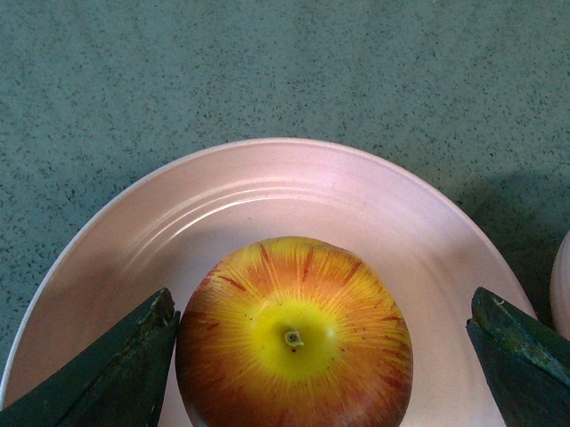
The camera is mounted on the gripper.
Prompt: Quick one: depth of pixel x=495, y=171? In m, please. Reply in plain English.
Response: Judging by eye, pixel x=495, y=171 is 0.212 metres from the camera.

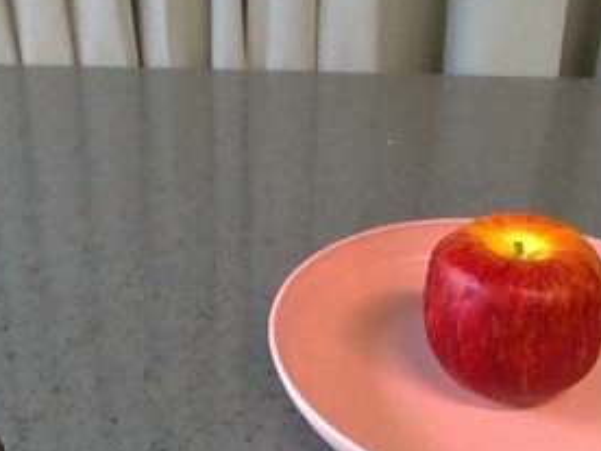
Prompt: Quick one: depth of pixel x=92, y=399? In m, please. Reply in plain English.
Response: Judging by eye, pixel x=92, y=399 is 0.346 metres from the camera.

